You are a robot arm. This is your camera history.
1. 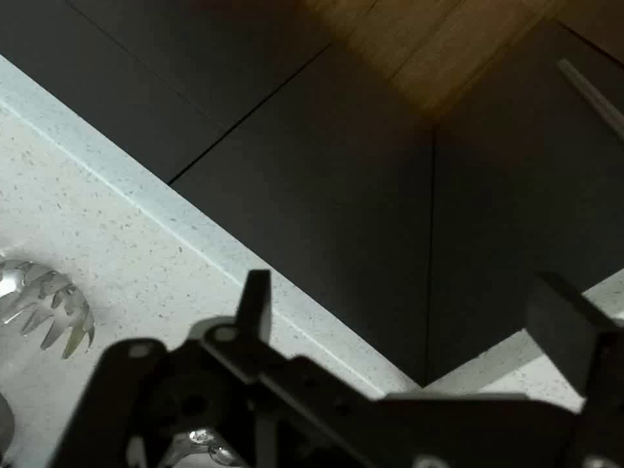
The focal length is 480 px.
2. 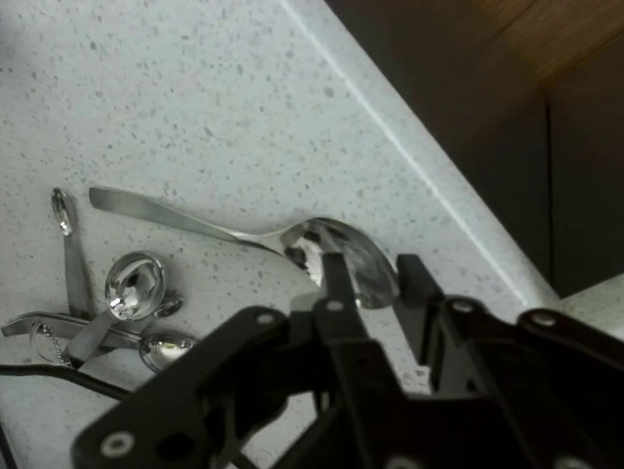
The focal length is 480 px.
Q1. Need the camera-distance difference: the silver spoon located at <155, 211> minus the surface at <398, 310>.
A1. 2.0 inches

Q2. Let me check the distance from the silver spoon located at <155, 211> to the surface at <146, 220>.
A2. 0.4 inches

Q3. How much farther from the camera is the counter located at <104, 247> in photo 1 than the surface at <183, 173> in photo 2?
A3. 5.7 inches

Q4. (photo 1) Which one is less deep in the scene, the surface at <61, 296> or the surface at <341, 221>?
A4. the surface at <61, 296>

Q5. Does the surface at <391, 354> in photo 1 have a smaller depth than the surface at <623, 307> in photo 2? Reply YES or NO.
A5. NO

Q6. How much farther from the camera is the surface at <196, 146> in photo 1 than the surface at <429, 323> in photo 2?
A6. 11.7 inches

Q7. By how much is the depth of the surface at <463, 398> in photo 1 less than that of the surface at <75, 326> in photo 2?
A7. 6.6 inches

